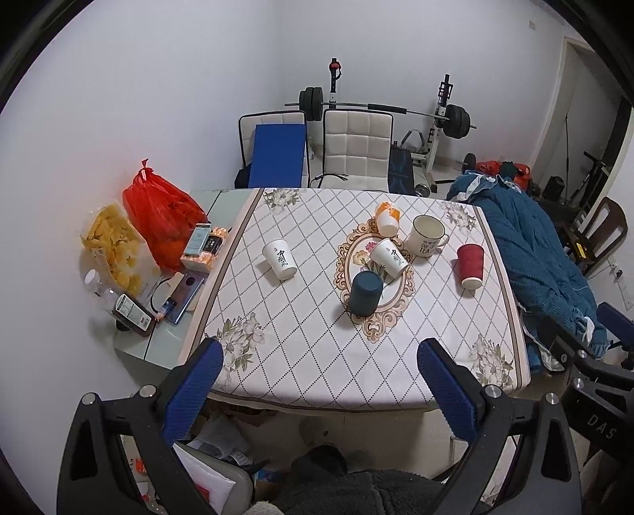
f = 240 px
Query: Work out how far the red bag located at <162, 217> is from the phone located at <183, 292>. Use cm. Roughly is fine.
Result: 22
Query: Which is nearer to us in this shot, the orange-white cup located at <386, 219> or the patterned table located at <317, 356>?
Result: patterned table
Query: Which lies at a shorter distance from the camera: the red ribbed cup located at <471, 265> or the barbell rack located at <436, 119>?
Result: red ribbed cup
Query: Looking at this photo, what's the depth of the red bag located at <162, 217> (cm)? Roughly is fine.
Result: 57
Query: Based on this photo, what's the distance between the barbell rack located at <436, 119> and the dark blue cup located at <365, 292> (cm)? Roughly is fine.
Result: 208
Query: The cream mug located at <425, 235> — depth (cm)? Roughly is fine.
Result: 59
